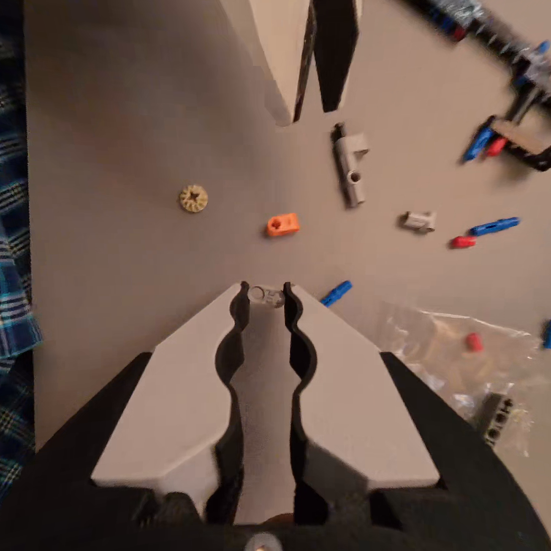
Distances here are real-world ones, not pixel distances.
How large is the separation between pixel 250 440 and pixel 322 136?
155 millimetres

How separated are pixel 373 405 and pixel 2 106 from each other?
226 mm

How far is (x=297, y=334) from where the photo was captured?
0.333ft

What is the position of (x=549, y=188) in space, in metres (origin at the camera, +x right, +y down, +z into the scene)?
(0.145, -0.043, 0.191)

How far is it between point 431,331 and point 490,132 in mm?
104

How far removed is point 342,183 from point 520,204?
0.096 m

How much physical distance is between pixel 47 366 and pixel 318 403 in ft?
0.454

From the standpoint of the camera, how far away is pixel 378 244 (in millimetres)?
177

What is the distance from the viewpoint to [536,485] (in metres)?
0.167

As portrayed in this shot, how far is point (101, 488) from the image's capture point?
5.6 cm

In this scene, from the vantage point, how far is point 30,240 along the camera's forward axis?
0.158 metres

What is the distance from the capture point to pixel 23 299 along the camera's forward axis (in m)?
0.119

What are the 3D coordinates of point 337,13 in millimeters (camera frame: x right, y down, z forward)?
(19, -78, 116)

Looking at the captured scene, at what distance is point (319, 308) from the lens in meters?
0.114

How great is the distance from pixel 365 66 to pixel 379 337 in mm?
137

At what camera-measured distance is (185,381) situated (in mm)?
81

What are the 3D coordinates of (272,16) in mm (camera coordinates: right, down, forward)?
(-1, -62, 92)

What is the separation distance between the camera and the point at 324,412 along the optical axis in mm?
73
